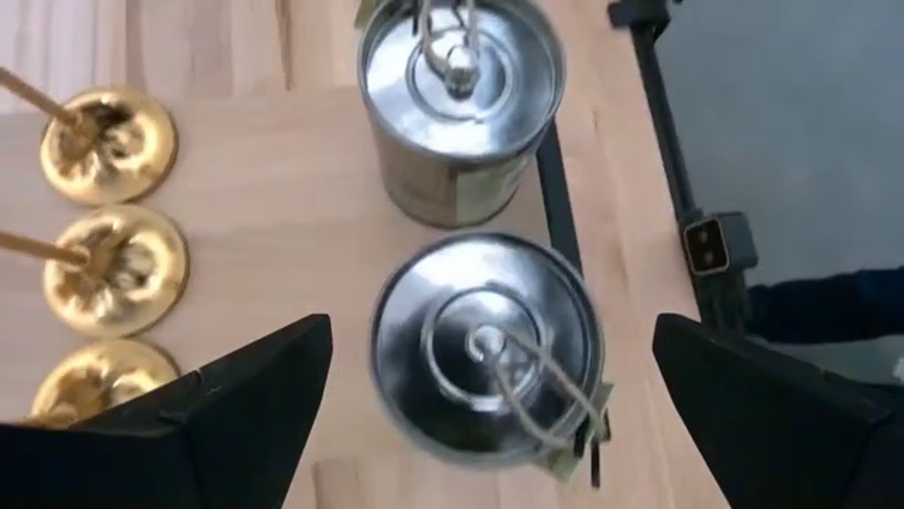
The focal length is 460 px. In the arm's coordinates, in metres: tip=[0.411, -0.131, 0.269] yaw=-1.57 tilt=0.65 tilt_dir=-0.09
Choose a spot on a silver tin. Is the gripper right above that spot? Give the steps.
Silver tin: pixel (456, 136)
Going straight down, the gripper lands at: (481, 353)
Error right in the picture ≈ -0.007 m
Error up in the picture ≈ 0.076 m
Picture right, in the arm's axes = (cos(yaw), sin(yaw)) = (cos(-1.57), sin(-1.57)) = (0.001, -1.000)
Picture up, in the arm's axes = (-sin(yaw), cos(yaw)) = (1.000, 0.001)
Move = error right · picture right + error up · picture up = -0.007 · (0.001, -1.000) + 0.076 · (1.000, 0.001) = (0.076, 0.007) m
Target = tip + move = (0.411, -0.131) + (0.076, 0.007) = (0.487, -0.124) m
Distance to move = √(0.076² + 0.007²) = 0.076 m
Lined up (within 0.02 m)? 0.076 ≥ 0.02, so no
